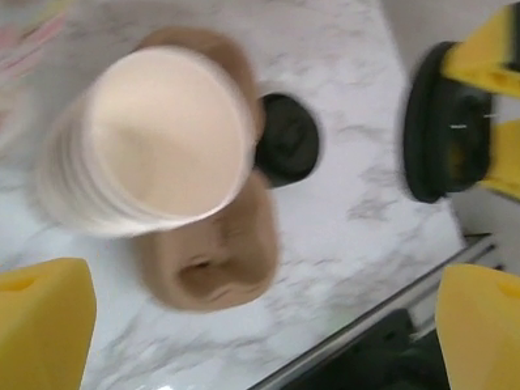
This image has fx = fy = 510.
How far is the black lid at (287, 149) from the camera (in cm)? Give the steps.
Physical size ≈ 8.4 cm
Edges: (284, 185), (293, 99)
Size in the image = sqrt((293 - 284)^2 + (185 - 99)^2) = 86 px
Distance = focal length * physical size / size in the image = 510 * 8.4 / 86 = 49.8 cm
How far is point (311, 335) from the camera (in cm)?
49.8
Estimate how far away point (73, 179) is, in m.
0.255
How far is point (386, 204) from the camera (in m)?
0.604
